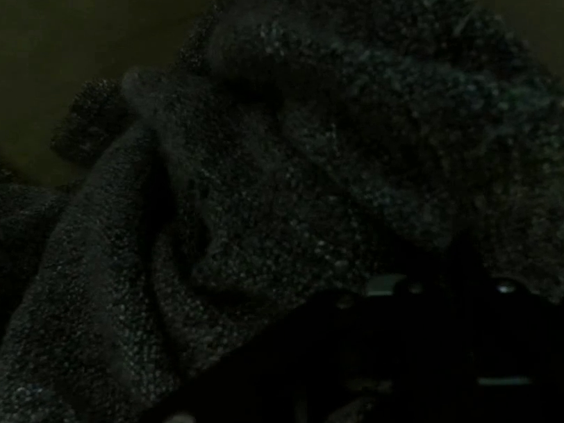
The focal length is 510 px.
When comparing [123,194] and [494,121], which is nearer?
[494,121]

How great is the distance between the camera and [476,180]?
150 millimetres

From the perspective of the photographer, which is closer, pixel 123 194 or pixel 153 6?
pixel 123 194

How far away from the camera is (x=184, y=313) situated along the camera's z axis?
0.650 feet

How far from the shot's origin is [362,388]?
4.86 inches

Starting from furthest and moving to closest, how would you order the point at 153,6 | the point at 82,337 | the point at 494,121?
1. the point at 153,6
2. the point at 82,337
3. the point at 494,121

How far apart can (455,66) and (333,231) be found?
65mm

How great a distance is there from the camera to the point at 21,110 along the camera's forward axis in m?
0.404

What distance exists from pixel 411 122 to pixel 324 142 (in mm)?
32

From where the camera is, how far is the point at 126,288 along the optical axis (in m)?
0.207

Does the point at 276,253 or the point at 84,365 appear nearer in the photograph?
the point at 276,253

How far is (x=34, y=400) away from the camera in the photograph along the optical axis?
0.638 feet

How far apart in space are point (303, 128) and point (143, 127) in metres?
0.170

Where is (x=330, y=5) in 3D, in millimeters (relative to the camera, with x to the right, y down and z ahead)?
(18, -77, 188)

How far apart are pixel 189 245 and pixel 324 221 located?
2.73 inches

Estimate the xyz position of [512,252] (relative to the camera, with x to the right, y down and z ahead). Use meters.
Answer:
(0.072, 0.013, 0.153)

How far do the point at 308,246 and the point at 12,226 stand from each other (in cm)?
27.9

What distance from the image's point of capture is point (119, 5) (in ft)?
1.241

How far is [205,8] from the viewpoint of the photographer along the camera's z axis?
372 mm

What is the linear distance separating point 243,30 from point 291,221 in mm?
77

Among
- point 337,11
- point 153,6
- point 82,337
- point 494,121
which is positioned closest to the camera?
point 494,121

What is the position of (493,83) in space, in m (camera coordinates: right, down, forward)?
(0.063, -0.038, 0.146)

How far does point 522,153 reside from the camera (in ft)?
0.474
